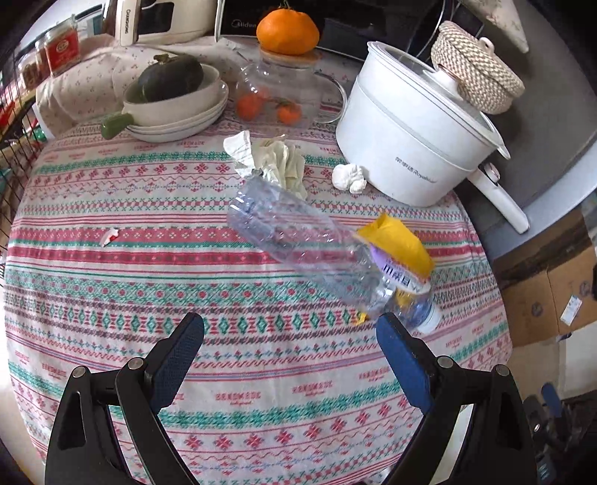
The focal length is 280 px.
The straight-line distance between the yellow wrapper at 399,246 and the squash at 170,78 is 14.0 inches.
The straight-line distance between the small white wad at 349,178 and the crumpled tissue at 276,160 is 4.0 inches.
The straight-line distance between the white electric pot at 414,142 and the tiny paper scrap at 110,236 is 14.3 inches.
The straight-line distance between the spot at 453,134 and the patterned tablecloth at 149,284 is 14.0 inches.
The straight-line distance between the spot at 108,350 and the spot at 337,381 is 9.1 inches.
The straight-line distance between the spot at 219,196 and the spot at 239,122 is 5.8 inches.
